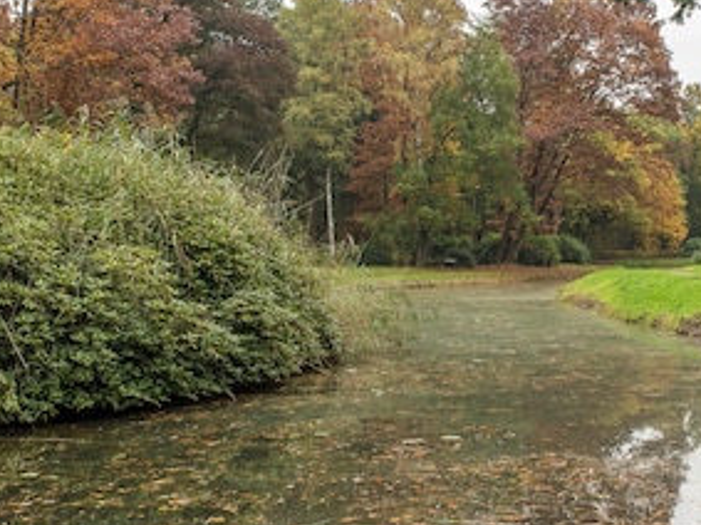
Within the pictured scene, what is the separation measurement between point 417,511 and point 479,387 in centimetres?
545

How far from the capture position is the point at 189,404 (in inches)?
451

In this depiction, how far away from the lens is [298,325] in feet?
43.0

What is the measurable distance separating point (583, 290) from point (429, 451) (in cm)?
2083

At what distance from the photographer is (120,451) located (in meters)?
9.11

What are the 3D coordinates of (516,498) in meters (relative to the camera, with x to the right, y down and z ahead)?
(1.23, 1.75, 7.25)

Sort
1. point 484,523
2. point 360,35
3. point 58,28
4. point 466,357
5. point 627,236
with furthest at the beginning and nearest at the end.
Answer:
point 627,236, point 360,35, point 58,28, point 466,357, point 484,523

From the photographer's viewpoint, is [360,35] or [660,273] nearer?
[660,273]

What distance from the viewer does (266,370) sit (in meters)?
12.2

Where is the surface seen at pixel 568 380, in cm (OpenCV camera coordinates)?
(288, 155, 1285)

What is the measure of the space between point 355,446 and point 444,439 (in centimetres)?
88

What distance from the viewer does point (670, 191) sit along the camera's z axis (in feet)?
172

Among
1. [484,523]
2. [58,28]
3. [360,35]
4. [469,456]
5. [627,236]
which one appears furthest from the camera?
[627,236]

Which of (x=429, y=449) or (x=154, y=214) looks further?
(x=154, y=214)

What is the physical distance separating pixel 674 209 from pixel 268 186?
43.0 metres

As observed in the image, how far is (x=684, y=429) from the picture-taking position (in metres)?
9.70

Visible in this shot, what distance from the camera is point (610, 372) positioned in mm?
13482

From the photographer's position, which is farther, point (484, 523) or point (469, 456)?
point (469, 456)

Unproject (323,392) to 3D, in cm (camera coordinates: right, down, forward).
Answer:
(-32, 159, 1212)

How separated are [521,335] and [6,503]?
40.9ft

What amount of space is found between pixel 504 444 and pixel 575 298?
19673 millimetres

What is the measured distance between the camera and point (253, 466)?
8434 millimetres

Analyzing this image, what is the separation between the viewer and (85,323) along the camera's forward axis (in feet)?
35.0
